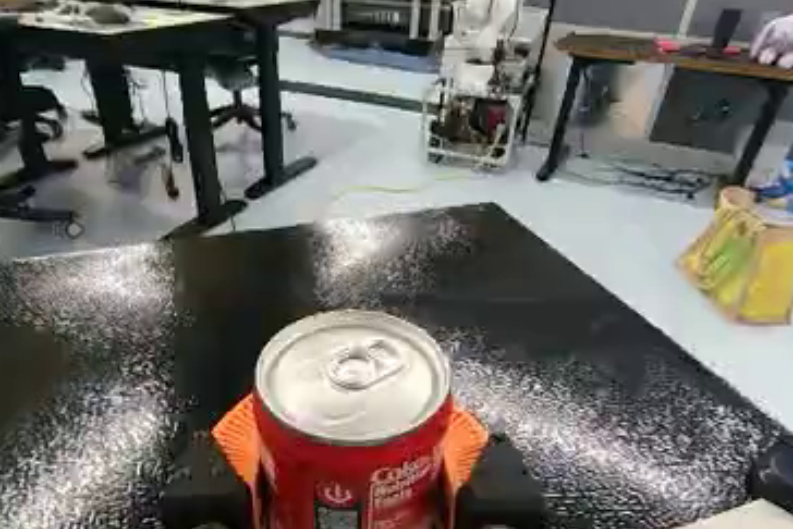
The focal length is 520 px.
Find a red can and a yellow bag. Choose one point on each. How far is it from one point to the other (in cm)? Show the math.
Red can: at (354, 384), depth ~ 14.7 cm
Yellow bag: at (746, 262), depth ~ 174.5 cm
Difference across the image ~ 135.8 cm
Depth difference = 174.5 - 14.7 = 159.8 cm
Distance = sqrt(difference across the image**2 + depth difference**2) = sqrt(135.8**2 + 159.8**2) = 209.7 cm
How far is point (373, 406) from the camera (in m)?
0.141
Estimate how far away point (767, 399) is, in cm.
147.7
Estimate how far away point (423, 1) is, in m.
5.291
